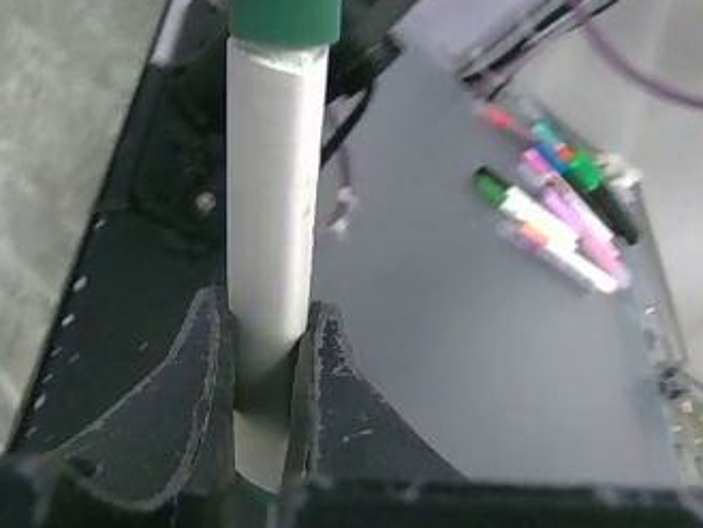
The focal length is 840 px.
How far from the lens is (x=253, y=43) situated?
0.10 m

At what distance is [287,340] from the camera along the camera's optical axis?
0.12 metres

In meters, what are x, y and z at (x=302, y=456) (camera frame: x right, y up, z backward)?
(-0.005, -0.019, -0.082)

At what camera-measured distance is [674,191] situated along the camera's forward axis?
104.6 centimetres

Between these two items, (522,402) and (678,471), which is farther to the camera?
(678,471)

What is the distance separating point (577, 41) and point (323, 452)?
88.8 cm

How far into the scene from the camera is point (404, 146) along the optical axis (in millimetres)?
640

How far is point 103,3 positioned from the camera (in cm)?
48.7

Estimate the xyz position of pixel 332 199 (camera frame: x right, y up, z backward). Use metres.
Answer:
(-0.013, 0.041, -0.534)

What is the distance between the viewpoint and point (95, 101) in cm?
44.1

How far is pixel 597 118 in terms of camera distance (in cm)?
96.8

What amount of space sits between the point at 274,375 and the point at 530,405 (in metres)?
0.50

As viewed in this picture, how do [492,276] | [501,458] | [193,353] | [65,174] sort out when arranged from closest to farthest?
[193,353], [65,174], [501,458], [492,276]

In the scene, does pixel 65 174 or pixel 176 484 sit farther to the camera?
pixel 65 174

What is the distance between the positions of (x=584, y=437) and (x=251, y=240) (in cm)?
53.2

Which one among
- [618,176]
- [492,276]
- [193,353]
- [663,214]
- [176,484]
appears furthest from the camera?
[663,214]

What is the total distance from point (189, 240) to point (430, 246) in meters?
0.21

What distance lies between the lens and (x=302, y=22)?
0.327ft

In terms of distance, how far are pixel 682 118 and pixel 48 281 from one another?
2.666ft

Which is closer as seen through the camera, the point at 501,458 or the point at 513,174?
the point at 501,458

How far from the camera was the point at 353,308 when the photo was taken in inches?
19.61

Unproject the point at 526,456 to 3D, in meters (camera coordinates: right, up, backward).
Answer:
(0.111, -0.122, -0.544)

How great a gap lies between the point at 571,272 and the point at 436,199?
159 mm
